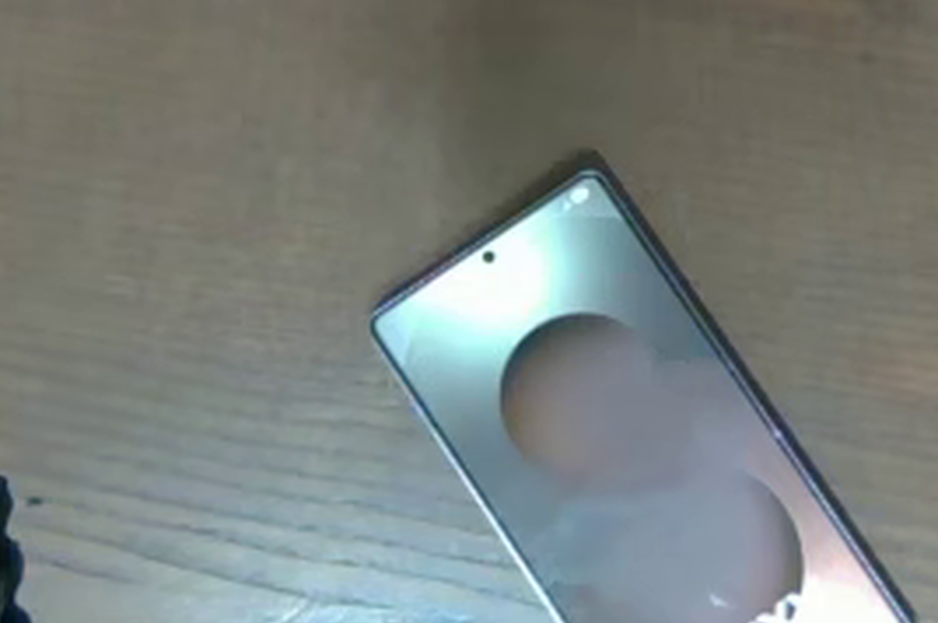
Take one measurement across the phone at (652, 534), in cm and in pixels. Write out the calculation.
Real size ≈ 8.0 cm
Endpoints: (546, 606), (793, 439)
Size in the image = √((793 − 546)² + (606 − 439)²) = 298 px
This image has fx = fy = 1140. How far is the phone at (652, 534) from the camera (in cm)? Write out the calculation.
Distance = focal length × real size ÷ size in the image = 1140 × 8.0 ÷ 298 = 30.6 cm
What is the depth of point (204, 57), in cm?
32.8
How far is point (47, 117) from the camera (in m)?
0.322
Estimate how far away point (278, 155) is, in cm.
32.5
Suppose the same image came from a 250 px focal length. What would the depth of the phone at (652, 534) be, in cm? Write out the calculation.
Distance = focal length × real size ÷ size in the image = 250 × 8.0 ÷ 298 = 6.7 cm
